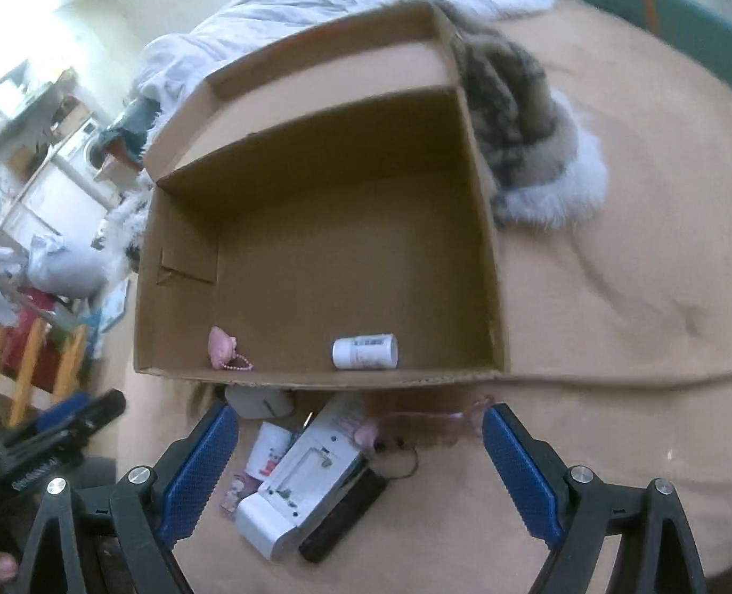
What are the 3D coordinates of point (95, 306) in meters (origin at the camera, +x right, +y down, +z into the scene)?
(-1.585, 0.028, 1.442)

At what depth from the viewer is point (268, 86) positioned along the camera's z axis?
0.301 m

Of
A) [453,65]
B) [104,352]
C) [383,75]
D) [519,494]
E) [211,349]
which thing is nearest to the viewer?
[519,494]

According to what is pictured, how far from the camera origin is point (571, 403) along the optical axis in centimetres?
19.0

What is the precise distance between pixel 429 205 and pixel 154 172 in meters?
0.266

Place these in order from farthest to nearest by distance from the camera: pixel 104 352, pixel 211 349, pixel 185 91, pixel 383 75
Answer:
pixel 104 352
pixel 185 91
pixel 211 349
pixel 383 75

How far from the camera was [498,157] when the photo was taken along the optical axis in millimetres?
281

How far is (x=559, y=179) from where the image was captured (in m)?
0.247

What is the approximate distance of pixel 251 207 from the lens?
331 mm

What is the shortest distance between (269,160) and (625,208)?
338 mm

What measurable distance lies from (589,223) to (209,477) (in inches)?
13.00

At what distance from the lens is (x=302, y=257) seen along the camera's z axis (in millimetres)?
304

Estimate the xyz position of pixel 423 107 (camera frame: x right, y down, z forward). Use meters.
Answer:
(0.039, -0.131, 0.195)

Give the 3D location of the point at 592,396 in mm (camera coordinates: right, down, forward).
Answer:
(163, 68, 187)

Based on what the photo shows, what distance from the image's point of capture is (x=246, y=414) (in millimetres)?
255

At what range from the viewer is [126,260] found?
0.374 m

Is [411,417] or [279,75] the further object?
[279,75]

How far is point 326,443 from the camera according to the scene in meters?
0.220

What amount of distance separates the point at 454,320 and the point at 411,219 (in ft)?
0.312

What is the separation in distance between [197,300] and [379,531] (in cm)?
27.3

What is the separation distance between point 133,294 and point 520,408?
65.26 inches

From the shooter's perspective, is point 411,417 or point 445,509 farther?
point 411,417
